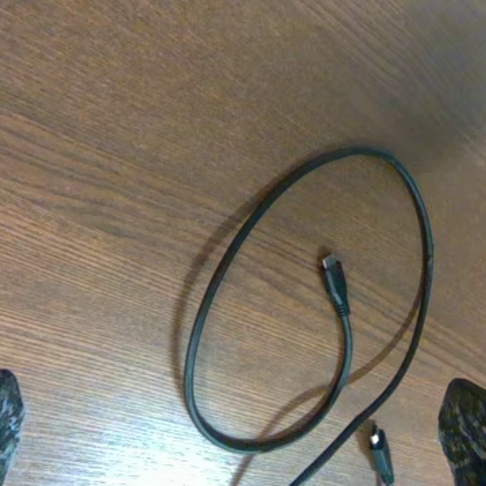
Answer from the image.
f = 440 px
Input: How much does the wrist need to advance for the fingertips to be even with the small plug near (334, 272)? In millimetres, please. Leave out the unit.
Output: 185
Input: Looking at the image, how far left or right of the fingertips is the small plug near (334, 272)? In millimetres, please. Leave out the unit. Positive means right.
Output: +63
